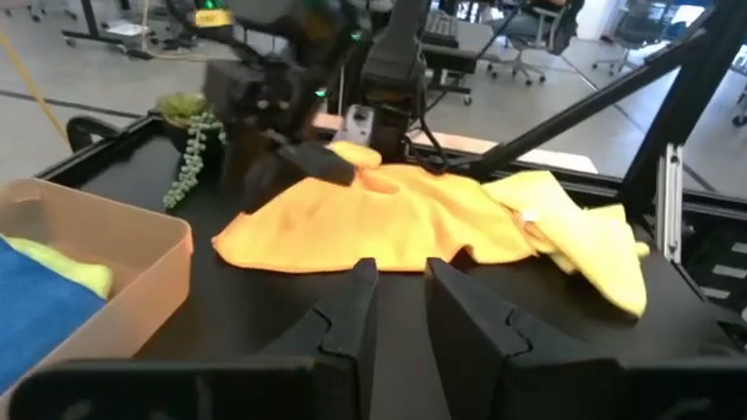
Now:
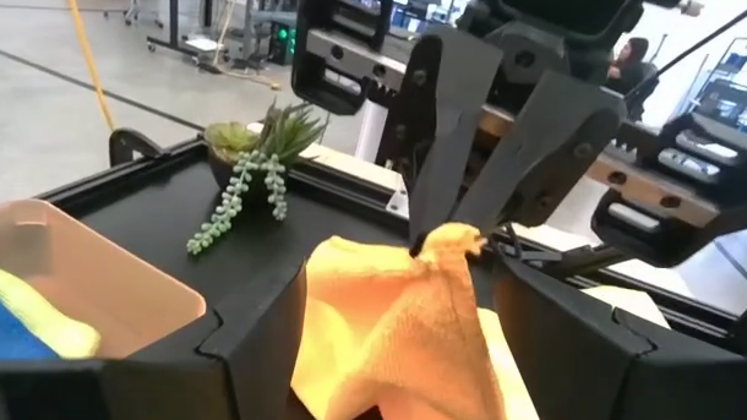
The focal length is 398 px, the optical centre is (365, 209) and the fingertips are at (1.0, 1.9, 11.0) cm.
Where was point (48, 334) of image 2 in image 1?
[75, 275]
